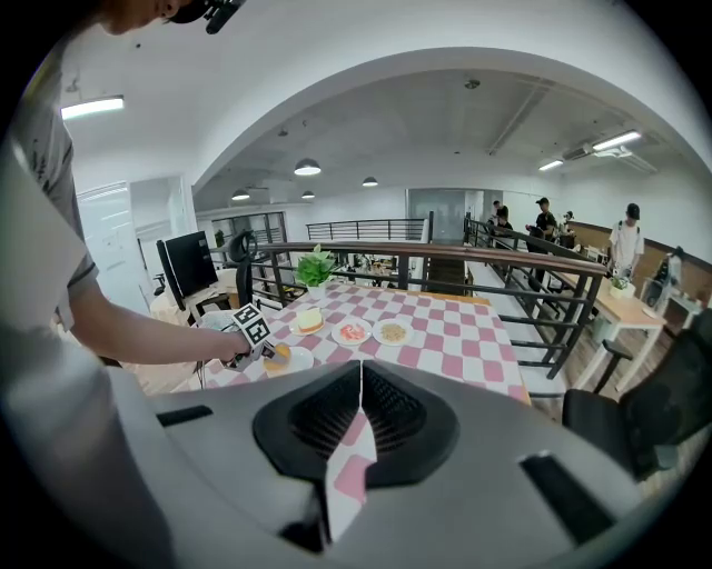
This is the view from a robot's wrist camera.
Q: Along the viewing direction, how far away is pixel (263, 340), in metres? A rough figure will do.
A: I'd estimate 0.37 metres.
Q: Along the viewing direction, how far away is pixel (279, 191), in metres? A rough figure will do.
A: I'd estimate 5.41 metres.
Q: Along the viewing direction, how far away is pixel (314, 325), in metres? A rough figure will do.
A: I'd estimate 0.63 metres.
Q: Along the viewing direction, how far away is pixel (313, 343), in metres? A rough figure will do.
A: I'd estimate 0.58 metres.
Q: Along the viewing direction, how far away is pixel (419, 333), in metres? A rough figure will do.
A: I'd estimate 0.59 metres.
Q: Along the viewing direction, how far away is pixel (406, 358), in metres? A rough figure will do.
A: I'd estimate 0.49 metres.
